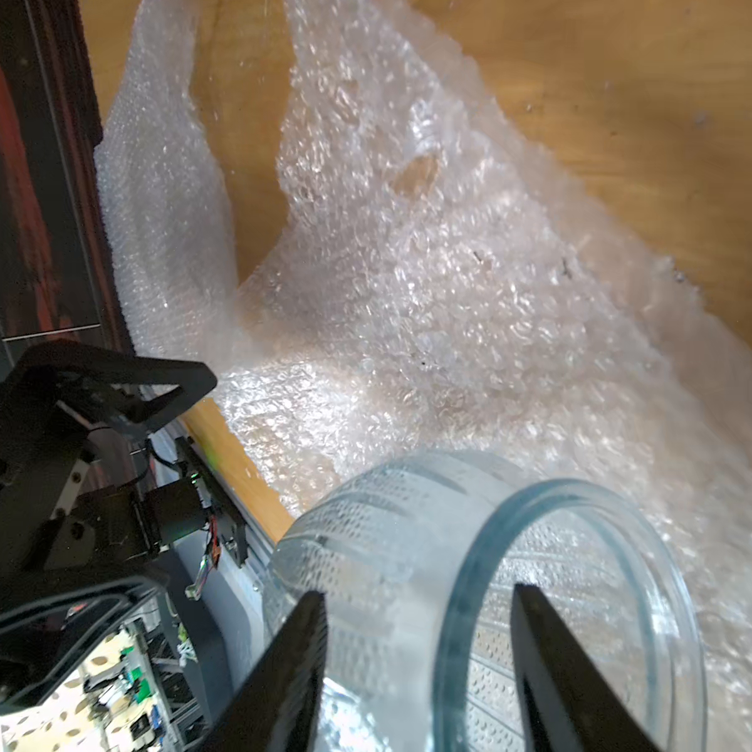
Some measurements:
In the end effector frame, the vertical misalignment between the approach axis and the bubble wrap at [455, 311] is 3 centimeters up.
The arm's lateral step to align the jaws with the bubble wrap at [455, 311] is 2 centimeters right.
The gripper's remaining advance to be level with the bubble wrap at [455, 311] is 10 centimeters.
